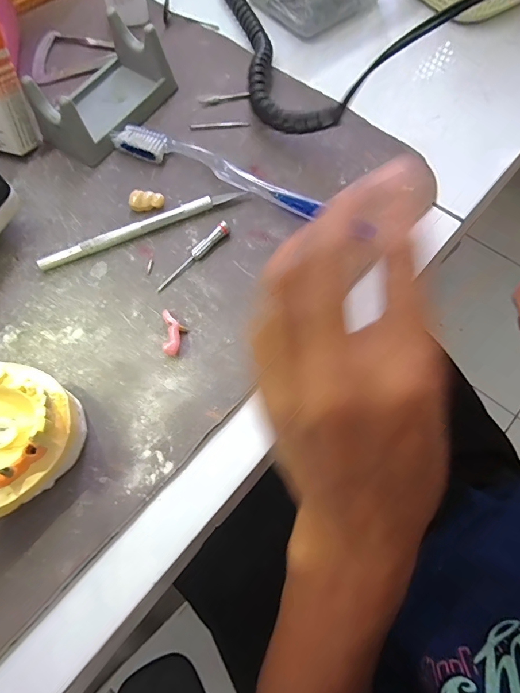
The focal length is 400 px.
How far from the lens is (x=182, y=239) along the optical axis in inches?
10.14

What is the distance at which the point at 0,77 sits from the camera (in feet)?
0.822

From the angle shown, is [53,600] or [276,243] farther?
[276,243]

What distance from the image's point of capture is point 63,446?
0.185 meters

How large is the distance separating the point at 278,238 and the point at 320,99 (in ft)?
0.417

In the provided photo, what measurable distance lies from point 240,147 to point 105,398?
0.199m

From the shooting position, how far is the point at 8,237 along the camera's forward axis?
0.851 feet

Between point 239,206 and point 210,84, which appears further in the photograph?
point 210,84

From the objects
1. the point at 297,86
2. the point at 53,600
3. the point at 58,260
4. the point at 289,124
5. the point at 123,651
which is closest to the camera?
the point at 53,600

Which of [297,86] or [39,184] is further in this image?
[297,86]

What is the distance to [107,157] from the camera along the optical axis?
28.6 centimetres

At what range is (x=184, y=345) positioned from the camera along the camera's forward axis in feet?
0.753

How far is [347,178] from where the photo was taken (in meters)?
0.275

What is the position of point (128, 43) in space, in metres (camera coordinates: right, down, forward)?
(-0.096, -0.221, 0.296)

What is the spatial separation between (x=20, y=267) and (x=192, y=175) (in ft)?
0.421

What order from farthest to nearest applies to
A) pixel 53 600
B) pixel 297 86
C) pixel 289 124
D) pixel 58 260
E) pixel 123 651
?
pixel 123 651 > pixel 297 86 > pixel 289 124 > pixel 58 260 > pixel 53 600

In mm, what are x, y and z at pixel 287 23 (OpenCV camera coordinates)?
(22, -263, 335)

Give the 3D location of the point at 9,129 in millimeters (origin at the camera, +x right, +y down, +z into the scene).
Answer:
(-169, -146, 269)

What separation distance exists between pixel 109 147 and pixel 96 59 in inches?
4.12

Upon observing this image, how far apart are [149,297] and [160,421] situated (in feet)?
0.255

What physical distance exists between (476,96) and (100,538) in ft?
1.255

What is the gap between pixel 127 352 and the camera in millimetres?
228

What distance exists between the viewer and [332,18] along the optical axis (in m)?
0.333
